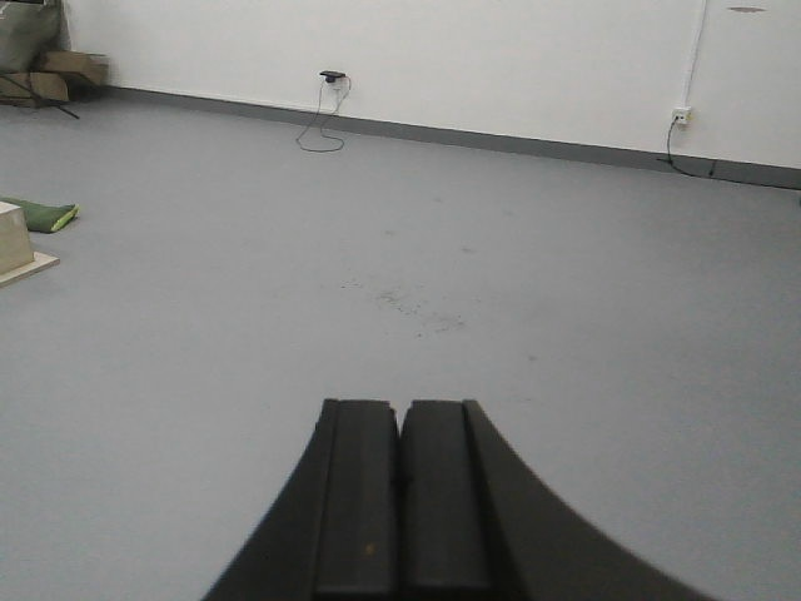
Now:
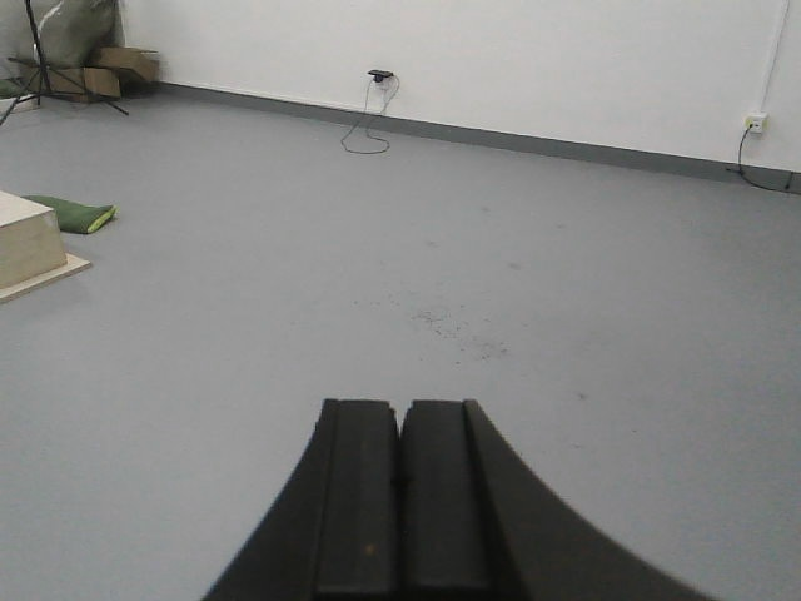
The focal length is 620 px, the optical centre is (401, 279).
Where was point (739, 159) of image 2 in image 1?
[667, 149]
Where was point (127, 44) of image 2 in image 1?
[73, 48]
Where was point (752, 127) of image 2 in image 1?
[678, 119]
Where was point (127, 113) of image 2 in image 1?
[77, 117]
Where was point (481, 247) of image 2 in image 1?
[436, 234]
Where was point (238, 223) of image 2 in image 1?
[201, 219]
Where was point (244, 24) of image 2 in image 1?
[195, 27]
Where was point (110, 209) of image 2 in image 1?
[72, 209]
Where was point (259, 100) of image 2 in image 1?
[212, 102]
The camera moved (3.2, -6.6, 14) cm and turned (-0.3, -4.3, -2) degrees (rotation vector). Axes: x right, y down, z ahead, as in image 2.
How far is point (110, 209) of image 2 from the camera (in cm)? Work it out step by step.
Match in image 1: (72, 209)
Lens distortion: small
Without the rotation = (72, 209) rotated by (0.3, 4.3, 2) degrees = (132, 198)
Shift in x = 132 - 110 = 22 px
Pixels from centre = 132 - 401 = -269 px
Depth = (focal length * move right - pixels from centre * move ahead) / shift = (620 * 3.2 - (-269) * 14) / 22 = (1984 - (-3766)) / 22 = 5750 / 22 = 261.4 cm
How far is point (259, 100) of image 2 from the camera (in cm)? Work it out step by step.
Match in image 1: (212, 102)
Lens distortion: small
Without the rotation = (212, 102) rotated by (0.3, 4.3, 2) degrees = (268, 96)
Shift in x = 268 - 259 = 9 px, too small to triangulate
Depth ≈ 446.1 cm
